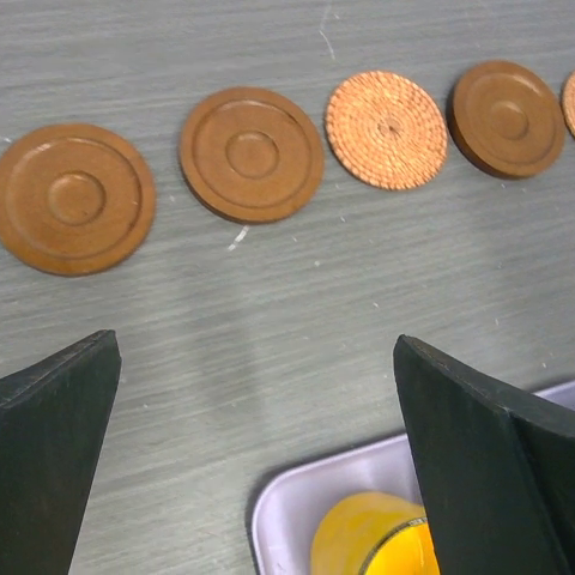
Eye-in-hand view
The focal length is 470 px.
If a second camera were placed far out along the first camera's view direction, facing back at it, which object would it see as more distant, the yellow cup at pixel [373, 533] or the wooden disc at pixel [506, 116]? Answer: the yellow cup
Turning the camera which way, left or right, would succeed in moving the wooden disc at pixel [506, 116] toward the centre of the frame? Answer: right
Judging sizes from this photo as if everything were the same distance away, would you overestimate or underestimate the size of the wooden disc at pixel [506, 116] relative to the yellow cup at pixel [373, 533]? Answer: underestimate
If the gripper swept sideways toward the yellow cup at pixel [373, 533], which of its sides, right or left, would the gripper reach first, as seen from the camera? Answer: left
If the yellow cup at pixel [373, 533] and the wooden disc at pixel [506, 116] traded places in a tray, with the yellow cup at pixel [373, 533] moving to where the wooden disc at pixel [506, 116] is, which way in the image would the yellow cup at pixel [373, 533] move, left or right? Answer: right
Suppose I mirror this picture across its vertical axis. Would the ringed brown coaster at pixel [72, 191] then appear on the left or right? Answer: right
